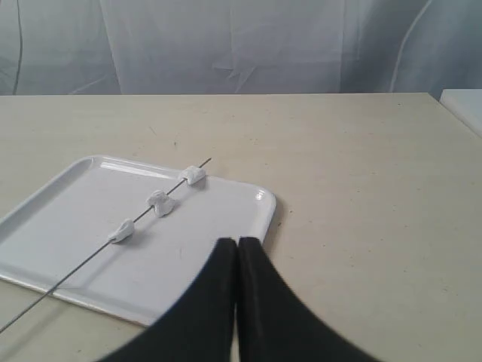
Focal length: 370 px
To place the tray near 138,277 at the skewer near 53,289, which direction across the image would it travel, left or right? Left.
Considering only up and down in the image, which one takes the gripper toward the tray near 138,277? Down.
